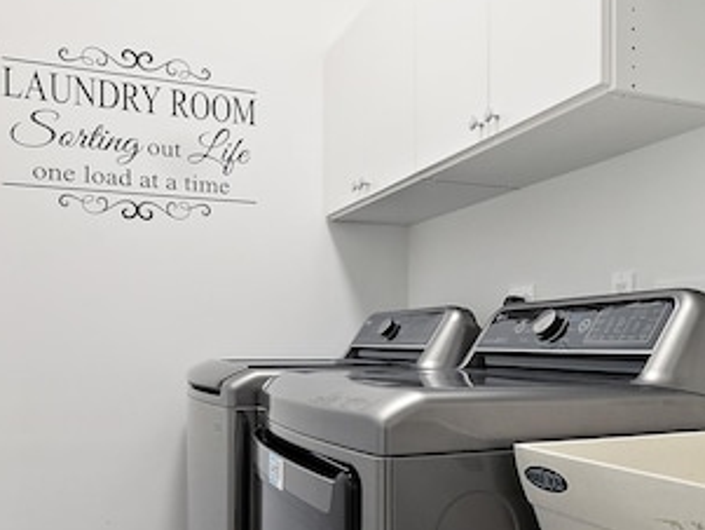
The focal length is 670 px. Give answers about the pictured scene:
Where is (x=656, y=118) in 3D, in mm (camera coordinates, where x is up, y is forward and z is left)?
(296, 1463, -634)

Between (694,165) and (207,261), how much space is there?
1.56m

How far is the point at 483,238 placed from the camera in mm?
2263

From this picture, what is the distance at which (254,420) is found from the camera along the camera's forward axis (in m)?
1.52

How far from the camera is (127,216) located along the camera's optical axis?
233 cm

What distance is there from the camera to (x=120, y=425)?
223 centimetres

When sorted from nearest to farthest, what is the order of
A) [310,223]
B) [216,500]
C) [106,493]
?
[216,500], [106,493], [310,223]

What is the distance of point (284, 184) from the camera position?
2553 millimetres

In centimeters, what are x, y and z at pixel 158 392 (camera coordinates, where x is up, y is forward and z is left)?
(-45, 230, 68)

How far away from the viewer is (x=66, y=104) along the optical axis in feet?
7.54

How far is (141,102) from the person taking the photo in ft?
7.86

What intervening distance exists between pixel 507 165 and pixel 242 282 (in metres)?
1.07

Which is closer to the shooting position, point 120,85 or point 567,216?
point 567,216

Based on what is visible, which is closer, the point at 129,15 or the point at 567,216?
the point at 567,216

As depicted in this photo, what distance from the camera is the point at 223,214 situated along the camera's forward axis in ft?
8.03

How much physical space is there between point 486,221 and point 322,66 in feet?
3.00

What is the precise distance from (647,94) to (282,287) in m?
1.49

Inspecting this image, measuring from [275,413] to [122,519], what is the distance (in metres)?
1.29

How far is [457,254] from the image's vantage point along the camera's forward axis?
7.90 feet

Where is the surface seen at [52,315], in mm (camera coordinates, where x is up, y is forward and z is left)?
(-174, 2202, 993)

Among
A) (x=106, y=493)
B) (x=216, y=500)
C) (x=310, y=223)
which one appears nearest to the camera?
(x=216, y=500)

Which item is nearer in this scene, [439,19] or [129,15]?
[439,19]

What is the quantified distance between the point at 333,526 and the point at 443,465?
0.20 metres
